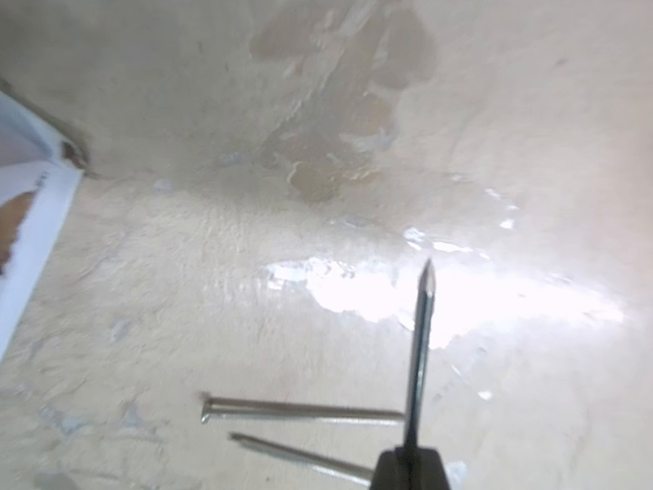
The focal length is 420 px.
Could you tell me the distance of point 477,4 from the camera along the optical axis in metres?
0.101

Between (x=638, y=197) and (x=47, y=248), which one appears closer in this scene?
(x=638, y=197)

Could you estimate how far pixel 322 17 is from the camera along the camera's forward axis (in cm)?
10.9

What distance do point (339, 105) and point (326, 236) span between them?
3.7 centimetres

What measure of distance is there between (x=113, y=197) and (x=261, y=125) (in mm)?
48

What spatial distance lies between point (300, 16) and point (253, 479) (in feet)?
0.516

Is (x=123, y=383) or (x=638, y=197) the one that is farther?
(x=123, y=383)

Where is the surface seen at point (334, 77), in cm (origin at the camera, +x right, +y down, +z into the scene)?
(0.3, -4.2, 11.4)

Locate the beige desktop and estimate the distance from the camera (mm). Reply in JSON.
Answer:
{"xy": [612, 127], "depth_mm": 106}

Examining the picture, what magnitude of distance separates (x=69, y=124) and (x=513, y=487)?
7.63 inches

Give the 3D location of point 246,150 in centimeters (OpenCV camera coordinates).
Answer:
(-2.1, -2.5, 12.6)

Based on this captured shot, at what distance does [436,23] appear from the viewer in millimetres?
104

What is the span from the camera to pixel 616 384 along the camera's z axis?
13.9 centimetres

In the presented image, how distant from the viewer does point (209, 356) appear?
0.513 ft

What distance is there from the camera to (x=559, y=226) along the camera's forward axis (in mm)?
119

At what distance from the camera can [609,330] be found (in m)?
0.130

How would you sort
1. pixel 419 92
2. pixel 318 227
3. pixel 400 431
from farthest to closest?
1. pixel 400 431
2. pixel 318 227
3. pixel 419 92

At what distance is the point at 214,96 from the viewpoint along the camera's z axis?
0.121 m
